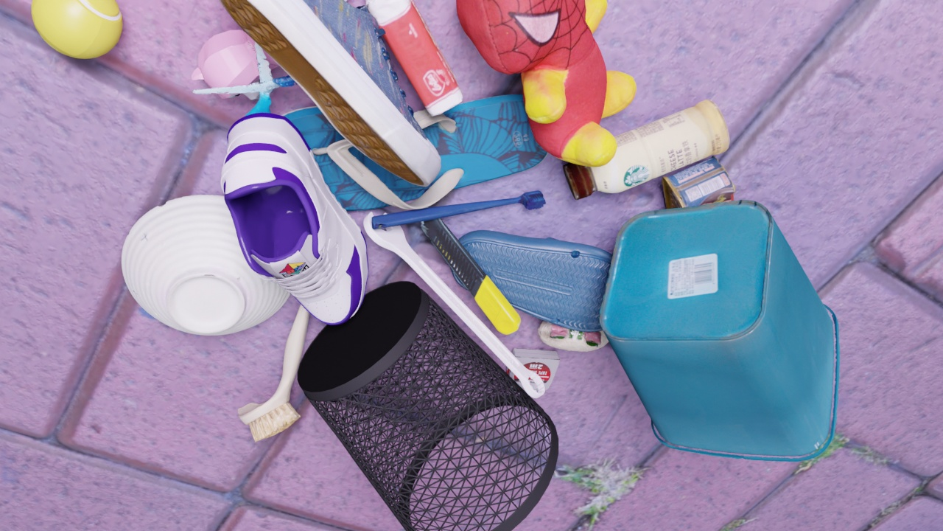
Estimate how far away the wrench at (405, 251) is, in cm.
73.0
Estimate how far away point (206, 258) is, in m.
0.668
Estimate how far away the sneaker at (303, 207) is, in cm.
63.7
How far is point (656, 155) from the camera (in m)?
0.667
